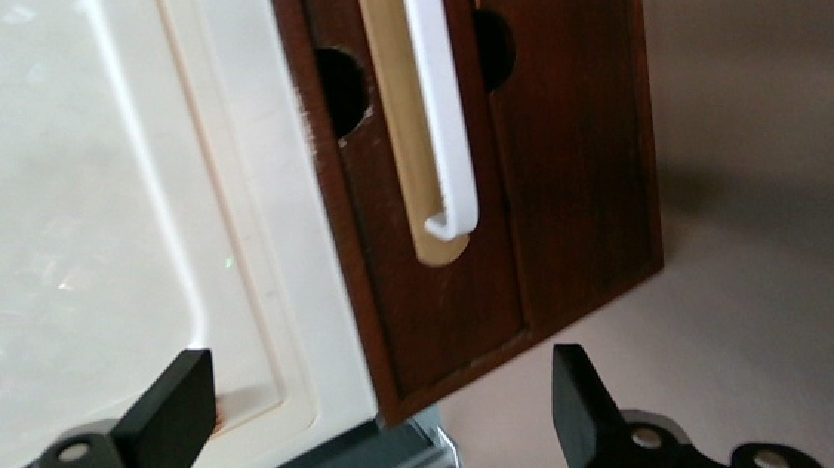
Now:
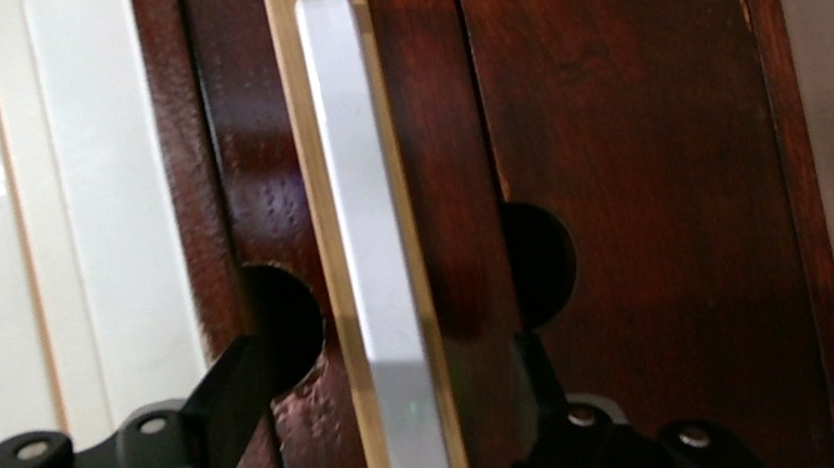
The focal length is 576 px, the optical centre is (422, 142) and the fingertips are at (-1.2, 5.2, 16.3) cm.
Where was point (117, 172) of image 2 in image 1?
out of view
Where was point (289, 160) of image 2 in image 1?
out of view
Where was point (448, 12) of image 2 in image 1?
out of view
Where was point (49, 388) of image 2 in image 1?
[195, 131]
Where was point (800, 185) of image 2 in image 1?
[633, 7]
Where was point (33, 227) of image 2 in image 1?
[175, 22]
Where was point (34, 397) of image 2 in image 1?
[187, 138]
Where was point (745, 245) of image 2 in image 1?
[604, 42]
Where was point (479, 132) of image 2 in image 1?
out of view
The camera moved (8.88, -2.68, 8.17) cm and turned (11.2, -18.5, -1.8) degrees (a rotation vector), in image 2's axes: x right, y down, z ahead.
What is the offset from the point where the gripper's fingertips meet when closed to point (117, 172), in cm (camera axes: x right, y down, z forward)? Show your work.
Same point in image 1: out of view, so can't triangulate
Depth ≈ 16.2 cm
Right of the camera = (x - centre x) × depth / focal length = (117 - 422) × 16.2 / 576 = -8.6 cm
Down from the camera = (y - centre y) × depth / focal length = (172 - 142) × 16.2 / 576 = 0.8 cm
From the fingertips = (right, down, depth) - fingertips = (-8.6, 0.8, 16.2) - (-1.2, 5.2, 16.3) = (-7.4, -4.4, -0.1) cm
Between the fingers? no
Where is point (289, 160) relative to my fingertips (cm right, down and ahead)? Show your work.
Same point in image 1: out of view, so can't triangulate
Depth ≈ 16.8 cm
Right of the camera = (x - centre x) × depth / focal length = (289 - 422) × 16.8 / 576 = -3.9 cm
Down from the camera = (y - centre y) × depth / focal length = (160 - 142) × 16.8 / 576 = 0.5 cm
From the fingertips = (right, down, depth) - fingertips = (-3.9, 0.5, 16.8) - (-1.2, 5.2, 16.3) = (-2.7, -4.7, 0.5) cm
Between the fingers? no
